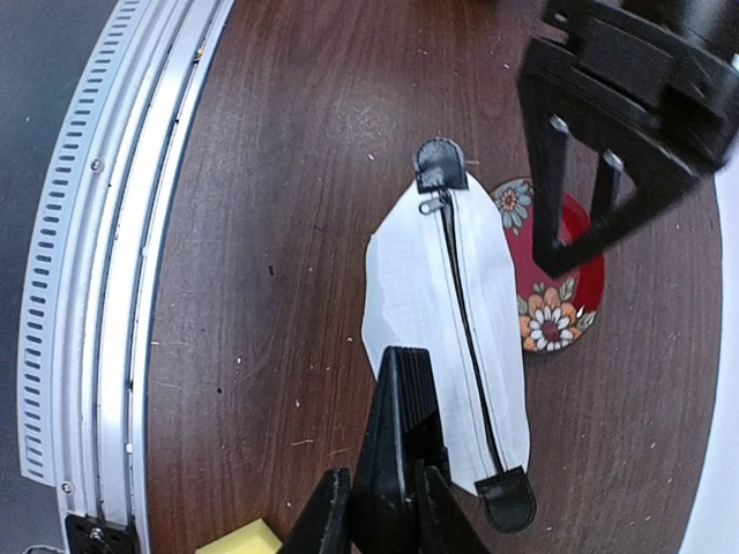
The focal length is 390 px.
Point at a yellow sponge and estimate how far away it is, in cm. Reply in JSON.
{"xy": [252, 539], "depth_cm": 23.8}
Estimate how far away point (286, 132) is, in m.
0.304
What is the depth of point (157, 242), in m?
0.272
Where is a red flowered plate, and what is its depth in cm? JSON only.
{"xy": [558, 308], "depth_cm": 33.6}
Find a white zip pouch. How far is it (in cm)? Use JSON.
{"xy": [440, 264], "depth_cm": 23.3}
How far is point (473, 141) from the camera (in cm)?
34.2
